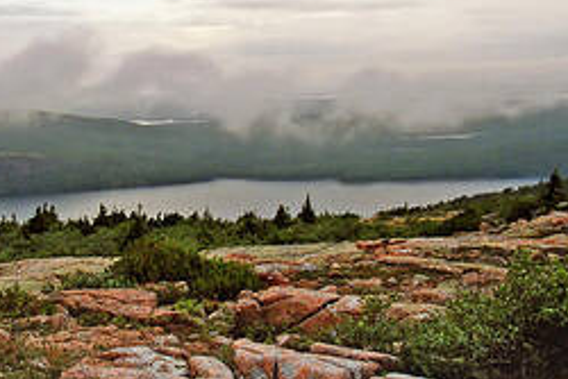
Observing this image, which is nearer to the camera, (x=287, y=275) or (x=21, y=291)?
(x=21, y=291)

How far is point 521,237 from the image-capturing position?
21007 mm

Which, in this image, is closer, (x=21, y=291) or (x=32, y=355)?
(x=32, y=355)

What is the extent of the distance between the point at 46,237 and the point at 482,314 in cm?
1979

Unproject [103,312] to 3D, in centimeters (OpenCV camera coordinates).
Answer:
(-357, 240, 1161)

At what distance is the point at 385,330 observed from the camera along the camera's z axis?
10144mm

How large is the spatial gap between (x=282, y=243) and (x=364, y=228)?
14.5 ft

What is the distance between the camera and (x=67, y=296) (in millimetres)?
12427

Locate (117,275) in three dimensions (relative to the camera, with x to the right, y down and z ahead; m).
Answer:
(-4.32, 2.22, 15.16)

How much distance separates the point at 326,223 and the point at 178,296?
16170 millimetres

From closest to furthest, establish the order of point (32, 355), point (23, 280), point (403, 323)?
point (32, 355), point (403, 323), point (23, 280)

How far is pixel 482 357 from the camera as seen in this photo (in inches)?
367

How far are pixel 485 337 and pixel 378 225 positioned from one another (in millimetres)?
18952

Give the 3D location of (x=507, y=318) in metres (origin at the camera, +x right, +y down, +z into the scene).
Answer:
(3.07, 1.80, 9.83)

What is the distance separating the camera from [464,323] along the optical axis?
10.1 m

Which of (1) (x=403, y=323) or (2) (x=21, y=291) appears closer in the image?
(1) (x=403, y=323)

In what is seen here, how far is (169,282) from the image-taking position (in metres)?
14.6

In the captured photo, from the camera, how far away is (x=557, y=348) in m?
9.36

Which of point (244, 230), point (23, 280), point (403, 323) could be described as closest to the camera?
point (403, 323)

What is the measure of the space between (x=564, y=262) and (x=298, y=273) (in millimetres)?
6360

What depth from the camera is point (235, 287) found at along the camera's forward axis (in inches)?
535

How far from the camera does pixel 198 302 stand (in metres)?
12.6

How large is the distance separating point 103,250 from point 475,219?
49.2 ft
